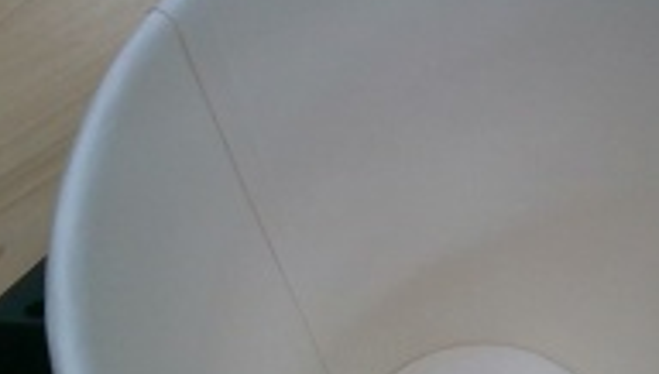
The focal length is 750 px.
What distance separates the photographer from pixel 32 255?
0.186m

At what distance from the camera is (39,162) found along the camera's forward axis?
0.651 feet

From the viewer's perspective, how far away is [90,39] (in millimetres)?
216

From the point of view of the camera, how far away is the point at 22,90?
209 millimetres

